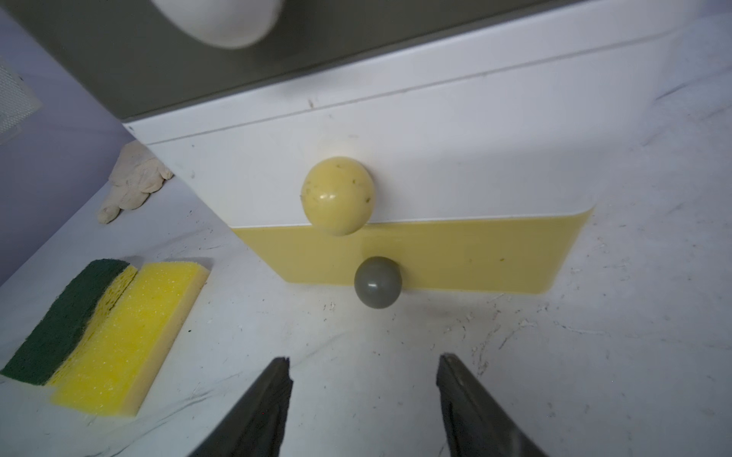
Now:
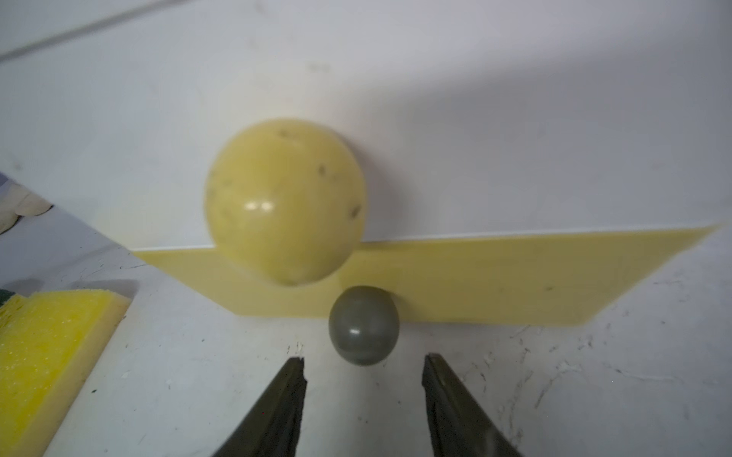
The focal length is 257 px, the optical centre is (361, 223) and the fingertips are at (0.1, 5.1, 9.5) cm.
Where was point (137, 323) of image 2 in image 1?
[215, 287]
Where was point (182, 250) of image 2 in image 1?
[265, 228]
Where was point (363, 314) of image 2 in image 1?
[377, 274]
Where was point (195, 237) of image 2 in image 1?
[273, 219]
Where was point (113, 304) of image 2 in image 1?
[199, 273]
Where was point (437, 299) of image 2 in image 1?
[428, 268]
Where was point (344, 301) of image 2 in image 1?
[364, 266]
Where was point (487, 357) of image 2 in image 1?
[468, 315]
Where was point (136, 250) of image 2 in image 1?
[234, 227]
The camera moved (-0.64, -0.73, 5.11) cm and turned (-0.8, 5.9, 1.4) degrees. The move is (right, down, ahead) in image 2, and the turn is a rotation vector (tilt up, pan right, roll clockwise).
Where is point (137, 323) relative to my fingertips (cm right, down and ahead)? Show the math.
In image 1: (215, 287)
Lens distortion: small
Corrected for the turn = (215, 287) rotated by (0.8, -5.9, -1.4) degrees = (180, 291)
Parallax in x = 180 - 137 = 43 px
Pixels from centre = 180 - 361 = -181 px
Depth = (focal length * move right - pixels from centre * move ahead) / parallax = (257 * (-0.64) - (-181) * 5.11) / 43 = (-164.48 - (-924.91)) / 43 = 760.43 / 43 = 17.7 cm
Right of the camera: about -15.5 cm
Down from the camera: about 6.5 cm
Offset = (right, down, depth) - fingertips = (-15.5, 6.5, 17.7) - (0.1, 5.1, 9.5) = (-15.6, 1.4, 8.2) cm
Is that point where the fingertips would close? no
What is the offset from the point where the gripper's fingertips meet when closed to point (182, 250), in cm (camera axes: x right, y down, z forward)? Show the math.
In image 1: (265, 228)
Lens distortion: small
Corrected for the turn = (265, 228) rotated by (0.8, -5.9, -1.4) degrees = (234, 227)
Parallax in x = 234 - 182 = 52 px
Pixels from centre = 234 - 361 = -127 px
Depth = (focal length * move right - pixels from centre * move ahead) / parallax = (257 * (-0.64) - (-127) * 5.11) / 52 = (-164.48 - (-648.97)) / 52 = 484.49 / 52 = 9.3 cm
Right of the camera = (x - centre x) * depth / focal length = (182 - 361) * 9.3 / 257 = -6.5 cm
Down from the camera = (y - centre y) * depth / focal length = (250 - 223) * 9.3 / 257 = 1.0 cm
Offset = (right, down, depth) - fingertips = (-6.5, 1.0, 9.3) - (0.1, 5.1, 9.5) = (-6.6, -4.1, -0.2) cm
Is that point where the fingertips would close? no
